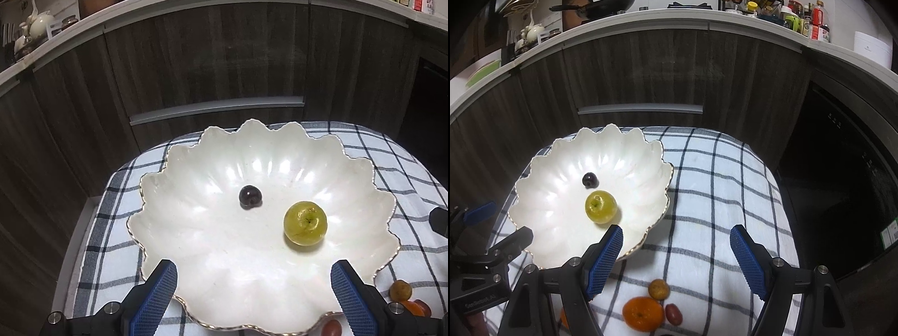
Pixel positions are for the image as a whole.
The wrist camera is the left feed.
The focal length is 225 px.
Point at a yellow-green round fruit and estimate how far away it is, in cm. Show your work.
Location: (305, 223)
Opposite edges: (302, 201), (307, 247)
Span in pixels = sqrt((307 - 302)^2 + (247 - 201)^2) = 46 px
True span ≈ 4.9 cm
Depth = focal length * true span / span in pixels = 225 * 4.9 / 46 = 24.0 cm
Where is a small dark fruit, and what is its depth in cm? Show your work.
Location: (250, 195)
Opposite edges: (247, 185), (253, 208)
Span in pixels = sqrt((253 - 247)^2 + (208 - 185)^2) = 24 px
True span ≈ 2.9 cm
Depth = focal length * true span / span in pixels = 225 * 2.9 / 24 = 27.2 cm
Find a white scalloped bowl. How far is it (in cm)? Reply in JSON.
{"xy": [216, 246], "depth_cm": 25.6}
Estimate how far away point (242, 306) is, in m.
0.200
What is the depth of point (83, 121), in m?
0.607
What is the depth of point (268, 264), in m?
0.240
